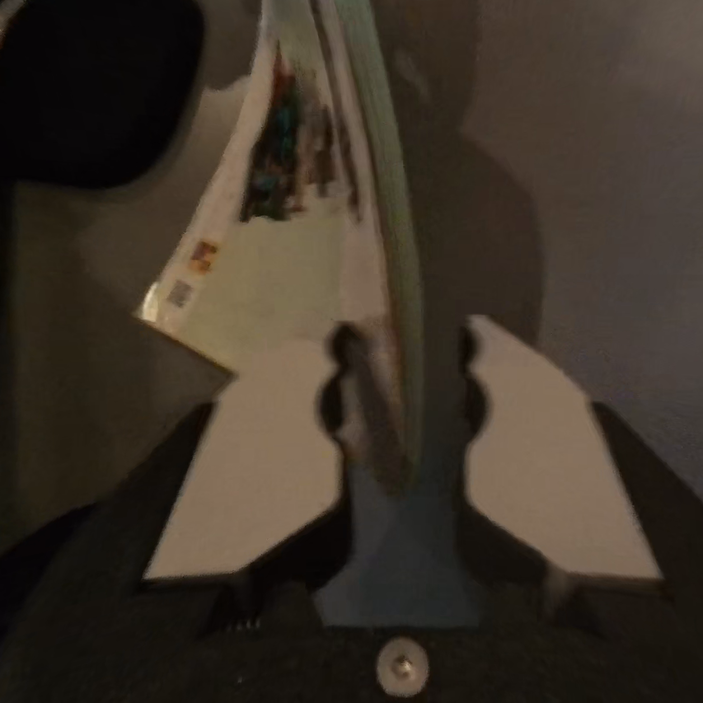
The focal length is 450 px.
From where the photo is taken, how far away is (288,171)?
0.693ft

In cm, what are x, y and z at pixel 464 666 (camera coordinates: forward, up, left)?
(4.8, -3.5, -1.3)

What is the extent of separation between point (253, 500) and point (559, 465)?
5.2cm

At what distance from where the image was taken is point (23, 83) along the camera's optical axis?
0.310 meters

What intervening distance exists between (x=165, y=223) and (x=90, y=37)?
0.133 m

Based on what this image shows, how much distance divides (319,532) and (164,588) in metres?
0.022

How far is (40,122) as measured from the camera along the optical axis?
29.3cm

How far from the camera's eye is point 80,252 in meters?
0.282

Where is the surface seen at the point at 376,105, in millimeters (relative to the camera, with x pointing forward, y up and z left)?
(120, 66, -8)

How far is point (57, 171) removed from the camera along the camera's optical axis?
285 mm

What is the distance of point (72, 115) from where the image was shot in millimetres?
280

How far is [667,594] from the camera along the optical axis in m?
0.056

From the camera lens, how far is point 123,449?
23.4 centimetres

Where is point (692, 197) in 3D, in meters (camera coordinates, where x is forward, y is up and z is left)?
(0.133, 0.050, -0.111)

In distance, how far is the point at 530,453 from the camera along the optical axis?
78 mm
